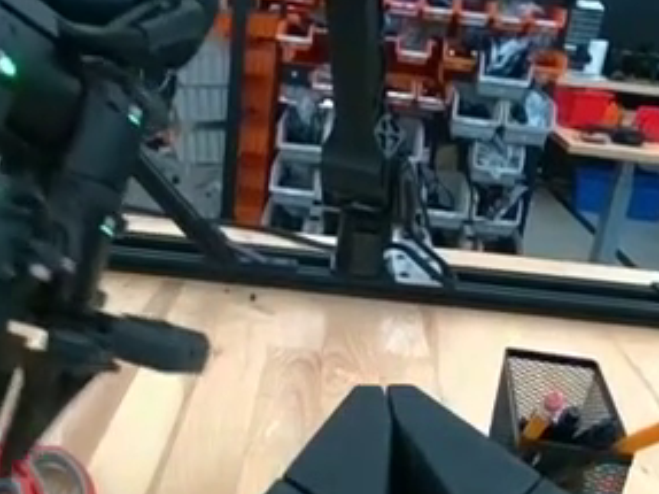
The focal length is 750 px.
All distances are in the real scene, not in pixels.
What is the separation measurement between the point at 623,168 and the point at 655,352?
1.867 m

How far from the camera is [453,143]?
2.254 meters

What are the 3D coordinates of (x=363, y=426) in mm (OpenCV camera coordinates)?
(4, 21, 88)

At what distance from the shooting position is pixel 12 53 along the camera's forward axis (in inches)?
12.28

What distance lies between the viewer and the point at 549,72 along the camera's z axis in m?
2.177

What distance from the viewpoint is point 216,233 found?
0.745m

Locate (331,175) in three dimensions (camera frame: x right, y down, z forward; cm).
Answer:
(0.2, -6.7, 71.7)

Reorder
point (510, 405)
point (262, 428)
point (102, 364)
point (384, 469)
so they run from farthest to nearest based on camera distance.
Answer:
point (262, 428)
point (510, 405)
point (102, 364)
point (384, 469)

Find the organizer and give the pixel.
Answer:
(579, 423)

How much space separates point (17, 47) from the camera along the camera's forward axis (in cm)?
31.6

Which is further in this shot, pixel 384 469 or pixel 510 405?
pixel 510 405

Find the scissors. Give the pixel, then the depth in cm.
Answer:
(26, 492), 39.8 cm

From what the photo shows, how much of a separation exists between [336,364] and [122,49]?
0.330 metres

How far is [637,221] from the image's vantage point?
143.80 inches

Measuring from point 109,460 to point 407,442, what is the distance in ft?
1.337

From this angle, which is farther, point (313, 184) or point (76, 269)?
point (313, 184)

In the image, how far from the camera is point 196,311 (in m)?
0.670

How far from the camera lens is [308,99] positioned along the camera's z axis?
2.391 m

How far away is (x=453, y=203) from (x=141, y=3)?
6.528 feet
